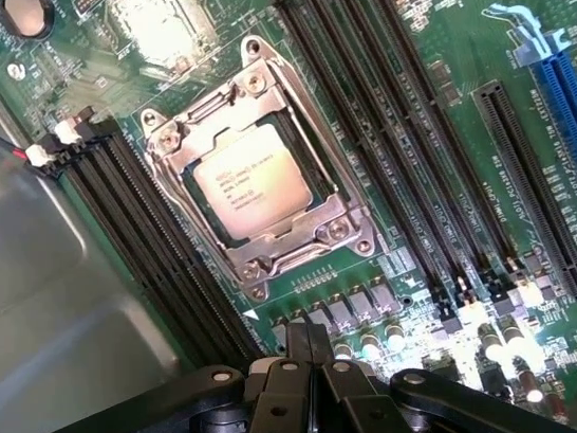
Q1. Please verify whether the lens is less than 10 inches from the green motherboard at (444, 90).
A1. Yes.

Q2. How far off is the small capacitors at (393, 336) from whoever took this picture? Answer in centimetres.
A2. 18.8 centimetres.

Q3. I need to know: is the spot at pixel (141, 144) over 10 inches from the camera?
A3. No.

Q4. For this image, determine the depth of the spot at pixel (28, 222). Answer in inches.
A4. 7.2 inches.

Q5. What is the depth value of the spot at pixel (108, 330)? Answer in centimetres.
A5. 19.8 centimetres.

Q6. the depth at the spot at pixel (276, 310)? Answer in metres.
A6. 0.204 metres.

